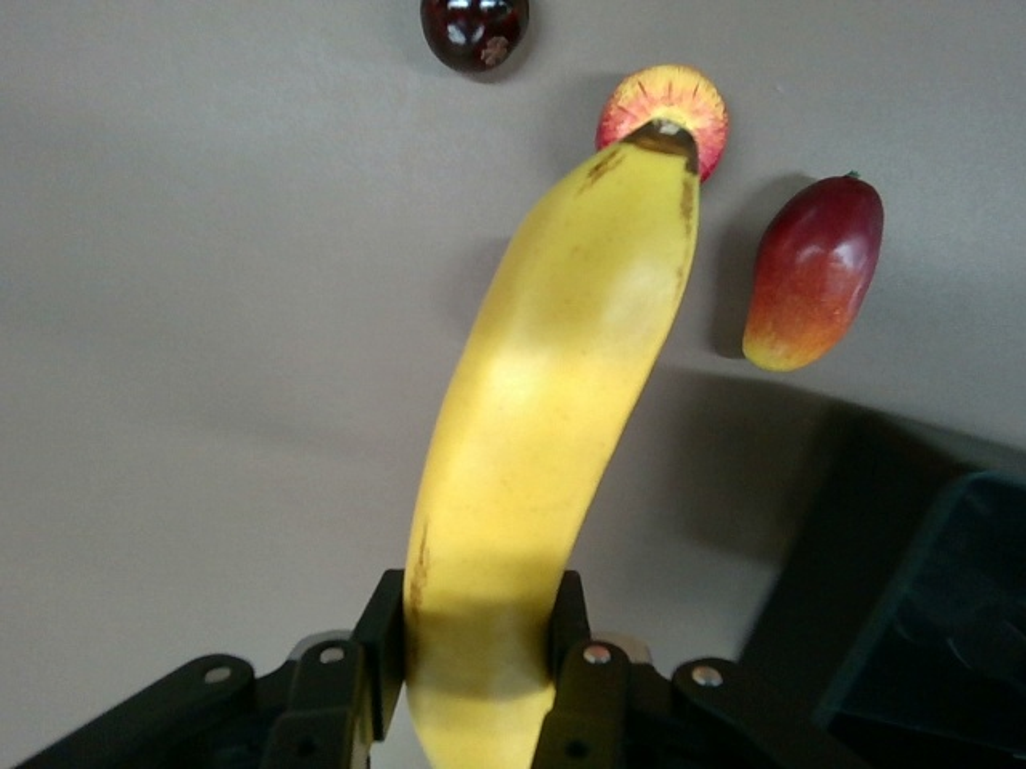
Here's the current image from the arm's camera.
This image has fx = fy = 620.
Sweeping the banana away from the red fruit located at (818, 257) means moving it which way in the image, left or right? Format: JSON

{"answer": "left"}

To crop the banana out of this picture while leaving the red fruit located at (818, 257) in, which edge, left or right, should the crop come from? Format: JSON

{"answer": "left"}

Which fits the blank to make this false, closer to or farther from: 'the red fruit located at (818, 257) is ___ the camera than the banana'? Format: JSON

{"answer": "closer to"}

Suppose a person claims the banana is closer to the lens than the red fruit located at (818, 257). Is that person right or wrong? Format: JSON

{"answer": "right"}

